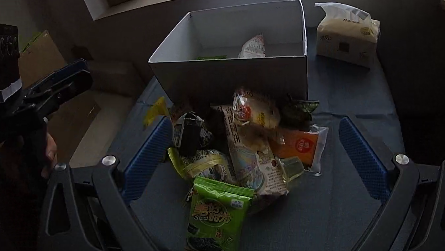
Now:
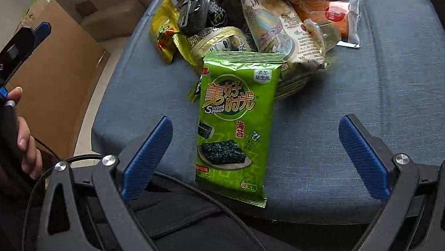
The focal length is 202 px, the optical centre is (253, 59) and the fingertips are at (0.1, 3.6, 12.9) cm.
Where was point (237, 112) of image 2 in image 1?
[217, 222]
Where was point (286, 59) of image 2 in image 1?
[256, 191]
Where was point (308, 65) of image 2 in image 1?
[272, 195]
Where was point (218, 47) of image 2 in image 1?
[205, 173]
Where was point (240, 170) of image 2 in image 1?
out of view
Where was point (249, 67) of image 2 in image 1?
[228, 196]
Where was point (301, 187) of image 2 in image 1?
out of view
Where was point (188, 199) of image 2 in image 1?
out of view
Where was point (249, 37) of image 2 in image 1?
[230, 162]
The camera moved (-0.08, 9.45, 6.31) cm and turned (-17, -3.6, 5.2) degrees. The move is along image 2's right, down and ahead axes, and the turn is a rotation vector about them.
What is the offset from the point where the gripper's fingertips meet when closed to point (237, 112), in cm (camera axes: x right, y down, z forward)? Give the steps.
Same point in image 1: (217, 222)
Lens distortion: too large to triangulate
Depth ≈ 17.8 cm
Right of the camera = (x - centre x) · depth / focal length = (237 - 253) · 17.8 / 202 = -1.4 cm
Down from the camera = (y - centre y) · depth / focal length = (112 - 59) · 17.8 / 202 = 4.7 cm
From the fingertips = (right, down, depth) - fingertips = (-1.4, 4.7, 17.8) - (0.1, 3.6, 12.9) = (-1.5, 1.1, 4.9) cm
Between the fingers? no
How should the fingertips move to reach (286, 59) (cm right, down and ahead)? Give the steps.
Same point in image 1: (256, 191)
Lens distortion: too large to triangulate
Depth ≈ 18.7 cm
Right of the camera = (x - centre x) · depth / focal length = (286 - 253) · 18.7 / 202 = 3.1 cm
Down from the camera = (y - centre y) · depth / focal length = (59 - 59) · 18.7 / 202 = 0.0 cm
From the fingertips = (right, down, depth) - fingertips = (3.1, 0.0, 18.7) - (0.1, 3.6, 12.9) = (3.0, -3.6, 5.8) cm
Between the fingers? no
